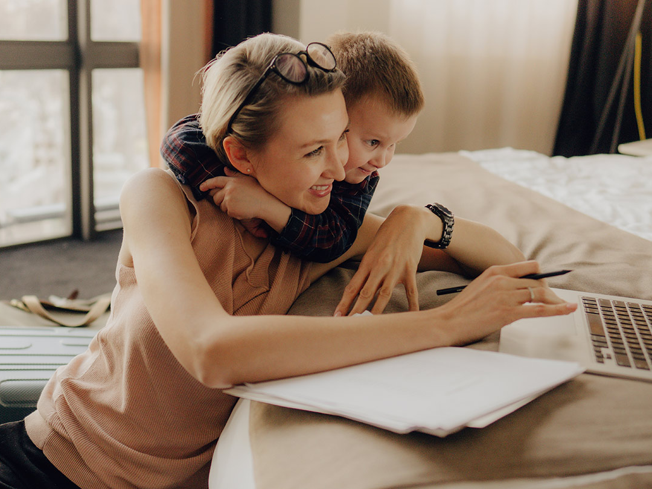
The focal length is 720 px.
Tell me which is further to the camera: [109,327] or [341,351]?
[109,327]

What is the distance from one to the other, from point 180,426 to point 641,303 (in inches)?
26.5

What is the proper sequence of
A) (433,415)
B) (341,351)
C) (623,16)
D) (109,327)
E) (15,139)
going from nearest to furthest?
1. (433,415)
2. (341,351)
3. (109,327)
4. (15,139)
5. (623,16)

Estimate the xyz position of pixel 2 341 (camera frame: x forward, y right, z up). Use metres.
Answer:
(1.36, -0.64, -0.19)

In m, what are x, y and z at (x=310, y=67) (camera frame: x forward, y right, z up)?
(0.90, -0.02, 0.22)

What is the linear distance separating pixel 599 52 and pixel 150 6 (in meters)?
2.27

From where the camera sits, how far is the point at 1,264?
2.97 m

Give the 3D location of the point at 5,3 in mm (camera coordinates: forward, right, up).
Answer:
(2939, -1362, 1025)

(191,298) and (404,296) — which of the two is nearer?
(191,298)

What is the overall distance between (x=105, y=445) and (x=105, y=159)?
277 centimetres

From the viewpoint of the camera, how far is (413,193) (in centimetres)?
171

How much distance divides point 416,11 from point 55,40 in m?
1.69

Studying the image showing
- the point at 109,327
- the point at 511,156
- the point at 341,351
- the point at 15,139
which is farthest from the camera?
the point at 15,139

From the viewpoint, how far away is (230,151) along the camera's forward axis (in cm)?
95

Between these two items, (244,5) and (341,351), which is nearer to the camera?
(341,351)

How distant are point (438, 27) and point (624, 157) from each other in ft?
4.09

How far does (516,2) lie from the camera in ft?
12.1

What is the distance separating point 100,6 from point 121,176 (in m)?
0.83

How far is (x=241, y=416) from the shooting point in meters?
0.83

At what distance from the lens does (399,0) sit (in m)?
3.44

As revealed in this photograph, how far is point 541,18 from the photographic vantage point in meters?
3.74

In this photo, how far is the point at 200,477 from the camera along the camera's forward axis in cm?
92

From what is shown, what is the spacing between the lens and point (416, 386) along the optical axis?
701 mm
